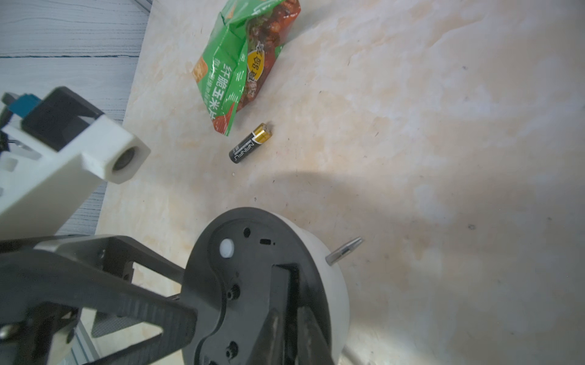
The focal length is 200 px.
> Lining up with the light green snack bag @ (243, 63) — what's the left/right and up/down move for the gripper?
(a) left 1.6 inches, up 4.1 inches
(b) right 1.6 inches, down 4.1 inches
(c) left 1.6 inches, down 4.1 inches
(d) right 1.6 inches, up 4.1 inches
a
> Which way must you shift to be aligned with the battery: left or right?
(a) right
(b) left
b
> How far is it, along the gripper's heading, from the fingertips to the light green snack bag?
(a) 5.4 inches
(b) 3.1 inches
a
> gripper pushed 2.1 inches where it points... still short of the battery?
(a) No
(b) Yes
b
